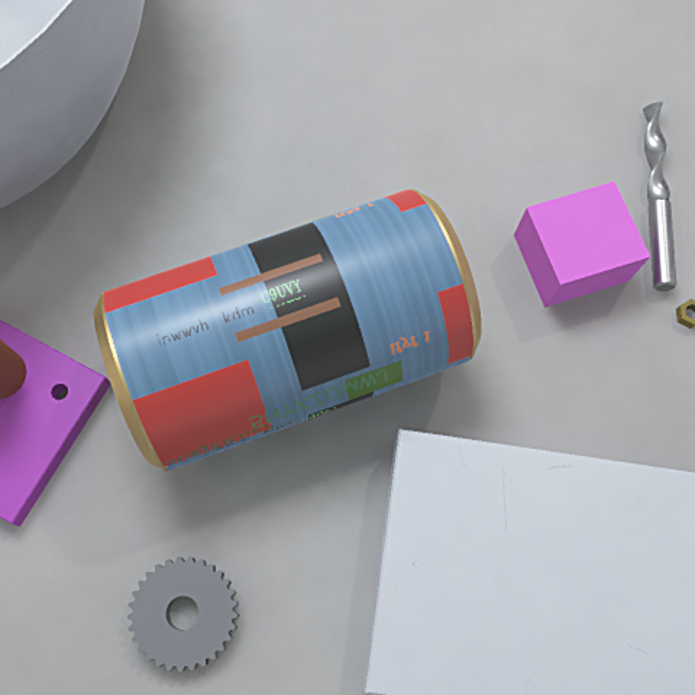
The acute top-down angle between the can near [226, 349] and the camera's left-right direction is 21°.
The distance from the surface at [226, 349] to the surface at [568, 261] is 13.7 centimeters.
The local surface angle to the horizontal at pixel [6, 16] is 0°.
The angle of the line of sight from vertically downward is 18°.
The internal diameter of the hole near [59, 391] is 0.7 centimeters.
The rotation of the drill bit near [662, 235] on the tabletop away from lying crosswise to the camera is 87°.
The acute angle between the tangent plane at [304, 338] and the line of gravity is 62°.
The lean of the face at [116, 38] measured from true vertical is 11°.
